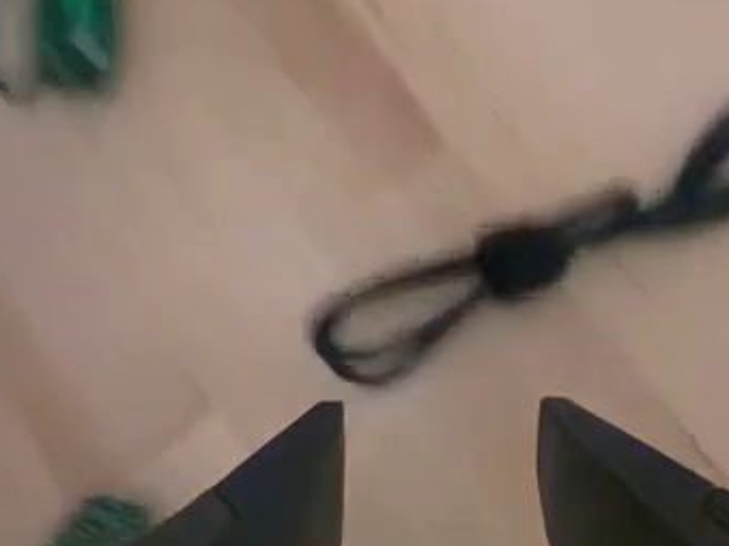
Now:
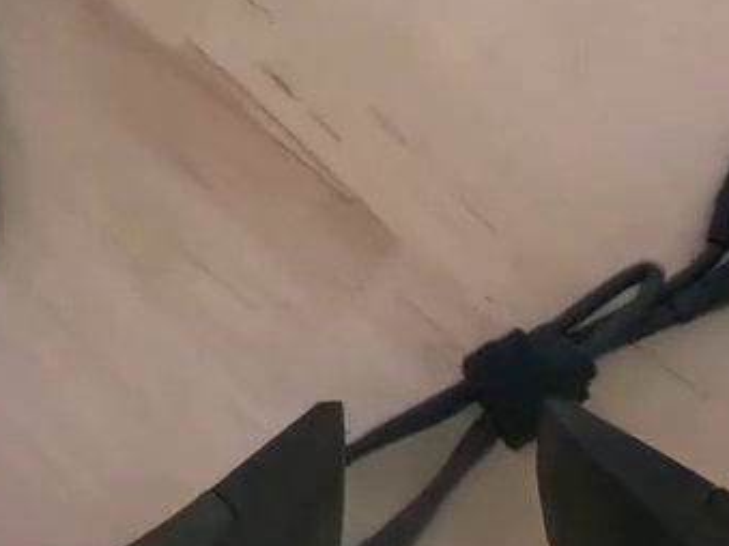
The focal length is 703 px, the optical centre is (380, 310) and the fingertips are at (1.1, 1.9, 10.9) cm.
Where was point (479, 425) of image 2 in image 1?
[478, 287]
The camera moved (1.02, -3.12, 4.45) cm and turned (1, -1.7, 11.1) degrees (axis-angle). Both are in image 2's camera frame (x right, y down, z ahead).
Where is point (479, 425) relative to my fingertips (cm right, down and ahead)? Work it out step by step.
Same point in image 1: (478, 287)
Lens distortion: small
Without the rotation = (478, 287) rotated by (-1, 1.7, -11.1) degrees = (494, 279)
Shift in y = 279 − 425 = -146 px
Pixels from centre = 279 − 310 = -31 px
Depth = (focal length × move down − pixels from centre × move ahead) ÷ shift = (703 × (-3.12) − (-31) × 4.45) ÷ (-146) = (-2193.36 − (-137.95)) ÷ (-146) = -2055.41 ÷ (-146) = 14.1 cm
Right of the camera = (x − centre x) × depth ÷ focal length = (479 − 380) × 14.1 ÷ 703 = 2.0 cm
Down from the camera = (y − centre y) × depth ÷ focal length = (425 − 310) × 14.1 ÷ 703 = 2.3 cm
From the fingertips = (right, down, depth) − fingertips = (2.0, 2.3, 14.1) − (1.1, 1.9, 10.9) = (0.9, 0.4, 3.2) cm
Between the fingers? no
